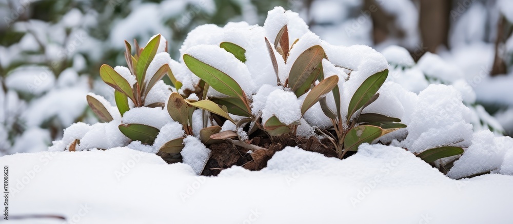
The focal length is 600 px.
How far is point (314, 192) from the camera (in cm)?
61.5
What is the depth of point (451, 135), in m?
0.723
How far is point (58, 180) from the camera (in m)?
0.635
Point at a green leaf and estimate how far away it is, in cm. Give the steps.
Location: (214, 78)
Edge pixels: (183, 58), (245, 97)
Size in the image = sqrt((245 - 183)^2 + (97 - 58)^2) = 73 px
Real size: about 8.5 cm
Distance = focal length * real size / size in the image = 600 * 8.5 / 73 = 69.9 cm
